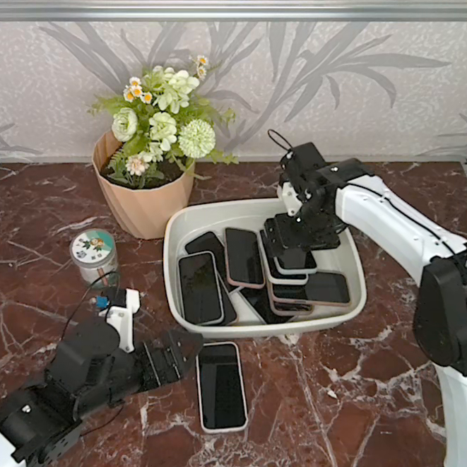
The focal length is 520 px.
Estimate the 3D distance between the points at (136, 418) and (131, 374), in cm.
22.3
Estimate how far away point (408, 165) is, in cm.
123.5
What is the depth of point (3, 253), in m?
1.07
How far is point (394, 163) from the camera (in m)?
1.24
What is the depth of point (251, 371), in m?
0.91
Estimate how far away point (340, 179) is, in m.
0.71
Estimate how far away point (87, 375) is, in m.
0.59
